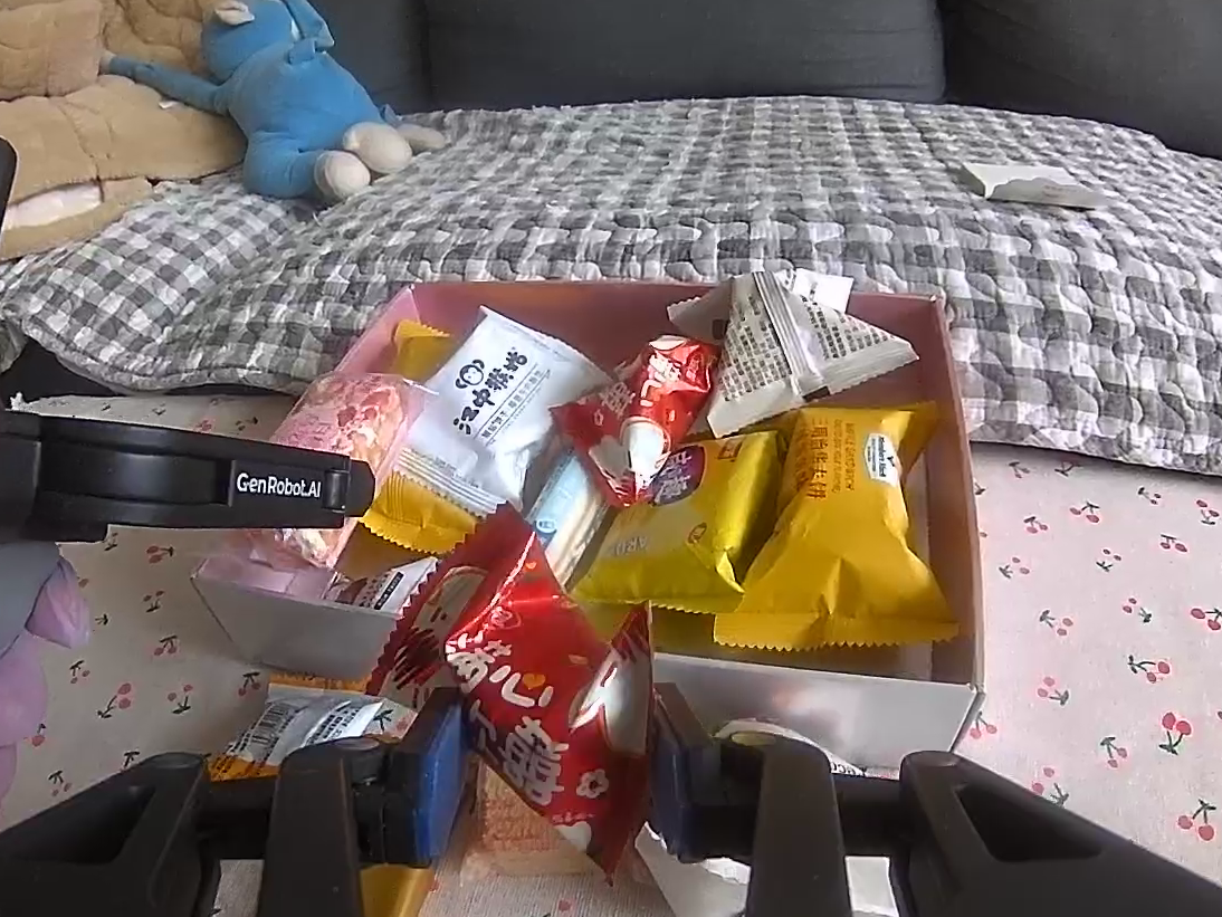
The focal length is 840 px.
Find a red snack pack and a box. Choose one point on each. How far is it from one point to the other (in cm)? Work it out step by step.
Red snack pack: pixel (630, 422), depth ≈ 28.9 cm
Box: pixel (879, 704), depth ≈ 20.5 cm
Offset across the image ≈ 10.1 cm
Depth offset = 28.9 − 20.5 = 8.4 cm
Total distance = √(offset across the image² + depth offset²) = √(10.1² + 8.4²) = 13.1 cm
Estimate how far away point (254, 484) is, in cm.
16.0
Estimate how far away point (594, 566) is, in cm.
27.6
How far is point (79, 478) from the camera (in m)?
0.134
